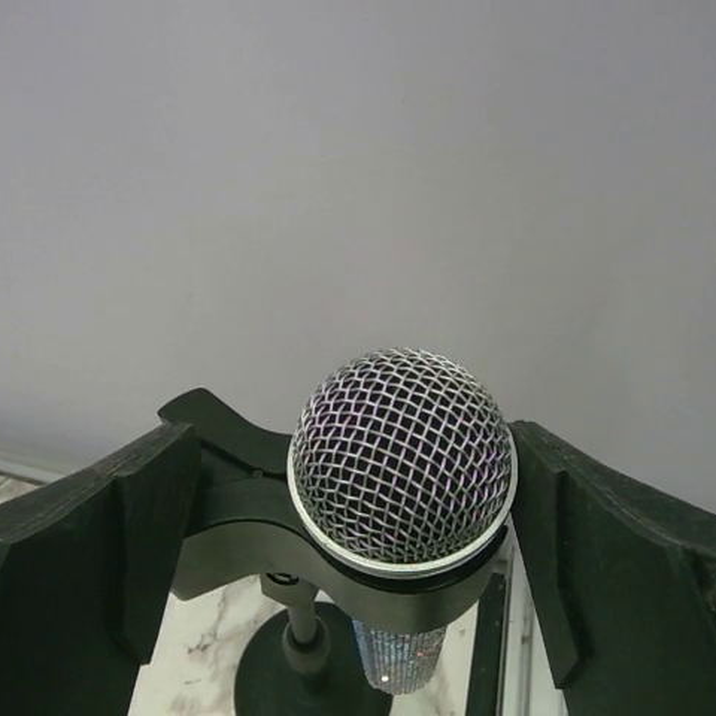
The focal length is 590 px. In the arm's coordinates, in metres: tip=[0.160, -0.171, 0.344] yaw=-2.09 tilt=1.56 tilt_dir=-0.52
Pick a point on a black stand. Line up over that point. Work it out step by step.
Black stand: pixel (267, 685)
Where the gripper would land: (348, 438)
Offset right in the image ≈ -0.055 m
Offset up in the image ≈ 0.002 m
Image right, in the arm's axes = (cos(yaw), sin(yaw)) = (cos(-2.09), sin(-2.09)) = (-0.496, -0.868)
Image up, in the arm's axes = (-sin(yaw), cos(yaw)) = (0.868, -0.496)
Move = offset right × image right + offset up × image up = -0.055 × (-0.496, -0.868) + 0.002 × (0.868, -0.496) = (0.029, 0.047) m
Goal = tip + move = (0.160, -0.171) + (0.029, 0.047) = (0.189, -0.124) m
Length of the move = √(0.029² + 0.047²) = 0.055 m
Lined up already (within 0.02 m)? 0.055 ≥ 0.02, so no
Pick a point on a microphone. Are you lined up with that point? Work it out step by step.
Microphone: pixel (403, 466)
Where the gripper would land: (348, 438)
Offset right in the image ≈ 0.012 m
Offset up in the image ≈ -0.022 m
Image right, in the arm's axes = (cos(yaw), sin(yaw)) = (cos(-2.09), sin(-2.09)) = (-0.496, -0.868)
Image up, in the arm's axes = (-sin(yaw), cos(yaw)) = (0.868, -0.496)
Move = offset right × image right + offset up × image up = 0.012 × (-0.496, -0.868) + (-0.022) × (0.868, -0.496) = (-0.025, 0.000) m
Goal = tip + move = (0.160, -0.171) + (-0.025, 0.000) = (0.135, -0.171) m
Length of the move = √((-0.025)² + 0.000²) = 0.025 m
Lined up (within 0.02 m)? 0.025 ≥ 0.02, so no
